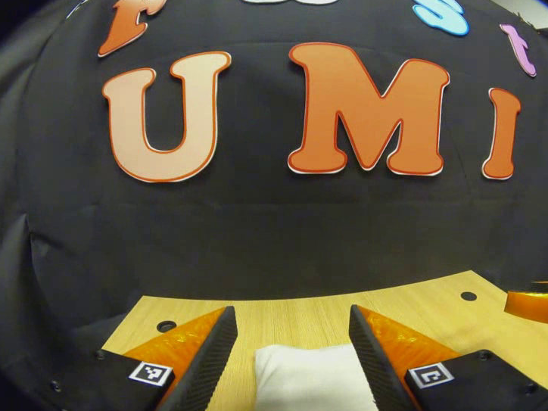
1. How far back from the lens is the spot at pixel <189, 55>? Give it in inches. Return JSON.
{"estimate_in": 14.8}
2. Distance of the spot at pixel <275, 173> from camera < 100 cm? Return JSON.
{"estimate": true}
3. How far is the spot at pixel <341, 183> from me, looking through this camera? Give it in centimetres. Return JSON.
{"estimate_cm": 48.1}
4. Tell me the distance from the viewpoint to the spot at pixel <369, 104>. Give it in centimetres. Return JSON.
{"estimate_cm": 41.1}
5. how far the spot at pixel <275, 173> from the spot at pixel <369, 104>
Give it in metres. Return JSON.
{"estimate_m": 0.246}
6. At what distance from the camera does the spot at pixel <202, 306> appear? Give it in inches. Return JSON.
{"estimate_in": 22.1}
